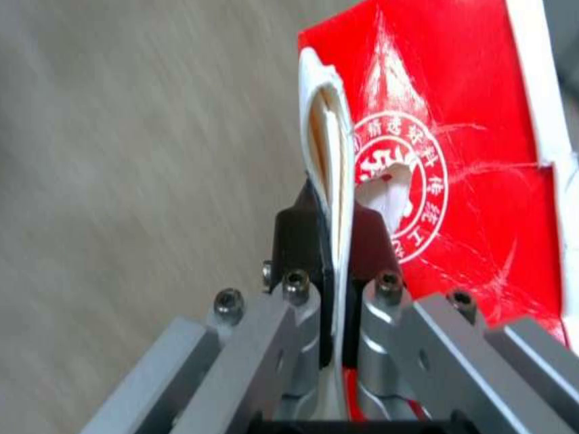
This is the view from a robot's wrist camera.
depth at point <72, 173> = 35.3 cm.
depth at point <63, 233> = 32.9 cm.
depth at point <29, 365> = 28.6 cm.
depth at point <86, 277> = 31.7 cm.
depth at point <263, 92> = 42.4 cm.
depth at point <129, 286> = 31.9 cm.
